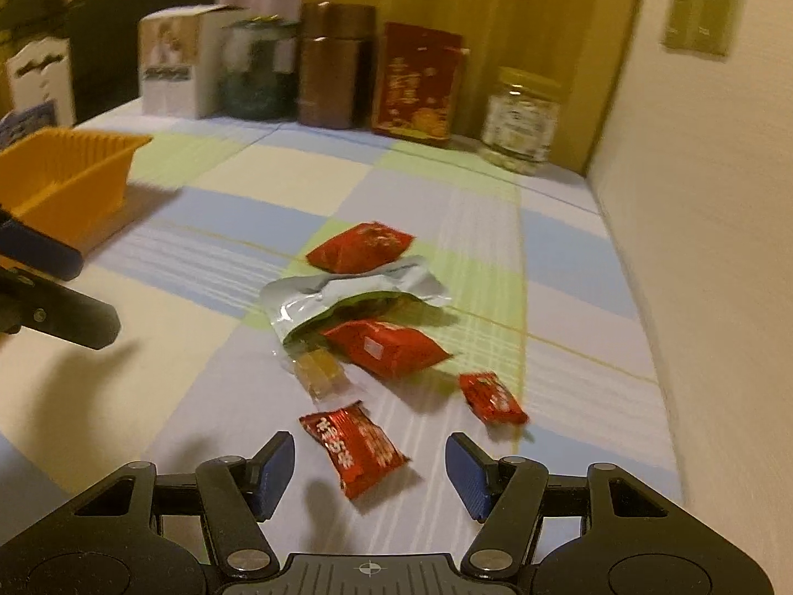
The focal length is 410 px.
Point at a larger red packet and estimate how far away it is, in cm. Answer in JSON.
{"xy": [387, 346], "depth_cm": 21.3}
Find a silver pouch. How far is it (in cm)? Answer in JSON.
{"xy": [348, 291], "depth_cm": 24.5}
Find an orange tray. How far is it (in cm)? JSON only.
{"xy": [61, 175], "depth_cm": 36.5}
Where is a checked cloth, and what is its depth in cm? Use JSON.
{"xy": [216, 192], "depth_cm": 37.7}
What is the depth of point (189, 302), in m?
0.26
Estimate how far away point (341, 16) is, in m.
0.44
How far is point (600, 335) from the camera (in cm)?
28.7
